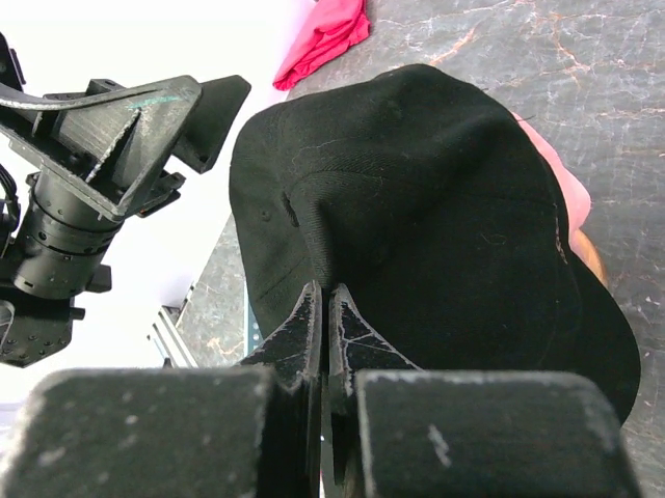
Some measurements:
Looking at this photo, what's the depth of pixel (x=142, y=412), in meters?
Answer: 0.032 meters
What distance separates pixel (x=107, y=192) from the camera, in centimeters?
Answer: 21.8 centimeters
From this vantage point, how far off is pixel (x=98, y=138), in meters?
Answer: 0.219 meters
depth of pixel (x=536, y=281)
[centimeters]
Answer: 17.8 centimeters
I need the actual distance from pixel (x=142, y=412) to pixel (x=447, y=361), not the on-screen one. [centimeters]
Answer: 14.7 centimeters
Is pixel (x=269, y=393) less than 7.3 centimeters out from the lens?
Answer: Yes
